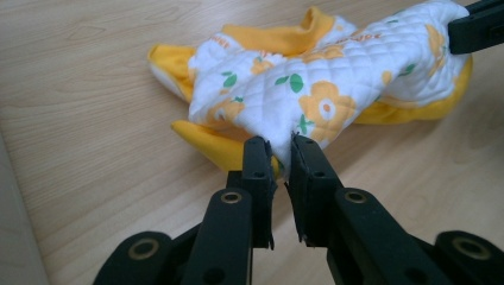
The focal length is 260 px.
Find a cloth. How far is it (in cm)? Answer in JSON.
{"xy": [273, 82], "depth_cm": 12.6}
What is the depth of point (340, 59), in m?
0.130
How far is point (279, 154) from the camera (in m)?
0.102
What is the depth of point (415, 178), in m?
0.210
